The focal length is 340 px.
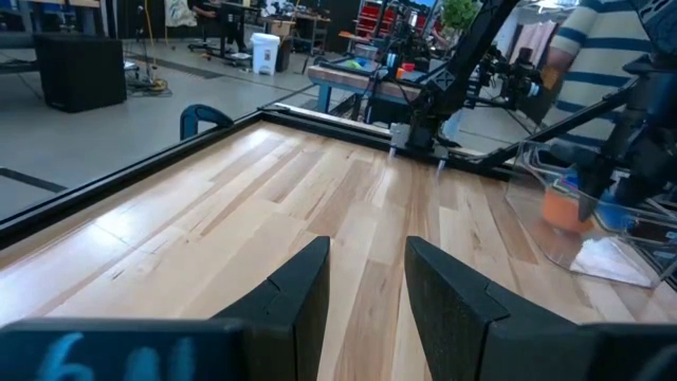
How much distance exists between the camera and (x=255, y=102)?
412.5 cm

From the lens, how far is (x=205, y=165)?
1.775ft

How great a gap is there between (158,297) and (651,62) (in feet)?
2.03

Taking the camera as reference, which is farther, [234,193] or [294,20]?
[294,20]

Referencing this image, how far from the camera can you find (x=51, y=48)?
268.8cm

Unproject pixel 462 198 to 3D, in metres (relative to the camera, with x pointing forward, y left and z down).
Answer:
(0.604, -0.215, 0.009)

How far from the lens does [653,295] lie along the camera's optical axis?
0.43 meters

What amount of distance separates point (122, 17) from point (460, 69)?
15.974 ft

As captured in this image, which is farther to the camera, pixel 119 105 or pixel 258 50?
pixel 258 50

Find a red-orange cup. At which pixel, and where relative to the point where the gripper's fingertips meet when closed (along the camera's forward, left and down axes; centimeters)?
[564, 206], offset (40.0, -32.5, 0.1)

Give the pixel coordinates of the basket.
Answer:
(592,238)

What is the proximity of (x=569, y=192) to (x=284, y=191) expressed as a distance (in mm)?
415

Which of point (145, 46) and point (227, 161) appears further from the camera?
point (145, 46)

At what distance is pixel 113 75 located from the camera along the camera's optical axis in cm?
314.7

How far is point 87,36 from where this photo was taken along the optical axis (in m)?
2.96

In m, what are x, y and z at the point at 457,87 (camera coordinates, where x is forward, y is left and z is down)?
(0.669, -0.228, -0.208)

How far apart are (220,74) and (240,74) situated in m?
0.31

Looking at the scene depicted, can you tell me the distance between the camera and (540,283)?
1.368 feet

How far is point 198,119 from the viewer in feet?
2.19
